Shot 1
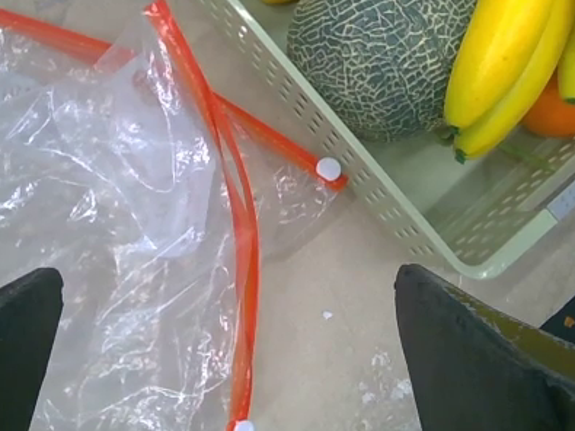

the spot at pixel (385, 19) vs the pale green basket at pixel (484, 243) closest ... the spot at pixel (385, 19)
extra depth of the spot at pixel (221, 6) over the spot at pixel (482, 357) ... 10.1 inches
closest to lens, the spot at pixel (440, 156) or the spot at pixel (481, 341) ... the spot at pixel (481, 341)
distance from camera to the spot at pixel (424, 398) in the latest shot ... 5.1 inches
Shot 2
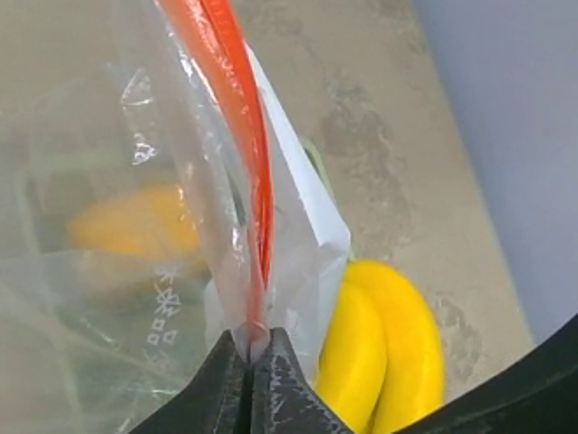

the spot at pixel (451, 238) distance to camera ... 25.9 inches
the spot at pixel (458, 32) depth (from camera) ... 29.9 inches
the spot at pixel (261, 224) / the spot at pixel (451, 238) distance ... 21.2 inches
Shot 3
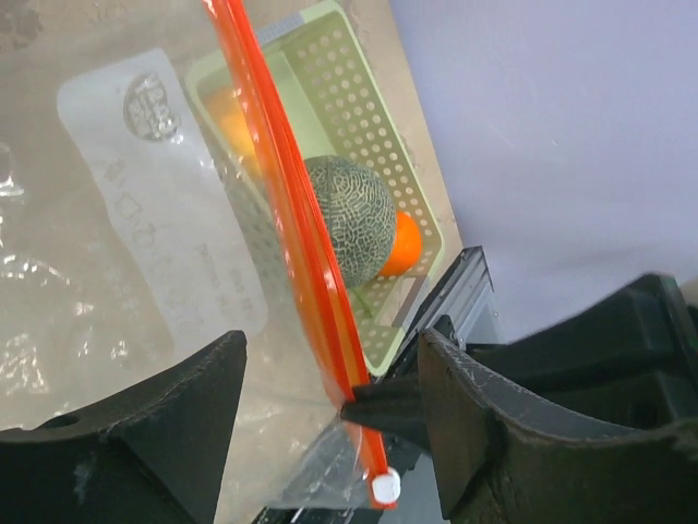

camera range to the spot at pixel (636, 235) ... 25.6 inches
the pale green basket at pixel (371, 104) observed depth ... 17.2 inches
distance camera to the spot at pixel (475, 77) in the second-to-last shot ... 29.4 inches
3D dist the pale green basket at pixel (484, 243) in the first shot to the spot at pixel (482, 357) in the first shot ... 10.4 inches
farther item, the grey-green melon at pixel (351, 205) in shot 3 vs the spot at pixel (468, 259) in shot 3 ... the spot at pixel (468, 259) in shot 3
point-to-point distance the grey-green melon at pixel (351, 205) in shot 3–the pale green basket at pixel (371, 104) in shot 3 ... 6.4 inches
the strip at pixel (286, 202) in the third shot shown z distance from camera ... 7.4 inches
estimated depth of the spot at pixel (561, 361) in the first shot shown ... 3.4 inches
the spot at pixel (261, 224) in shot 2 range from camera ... 5.6 inches
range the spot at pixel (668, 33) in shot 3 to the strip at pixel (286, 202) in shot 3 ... 23.8 inches
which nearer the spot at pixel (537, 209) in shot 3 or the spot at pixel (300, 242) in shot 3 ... the spot at pixel (300, 242) in shot 3
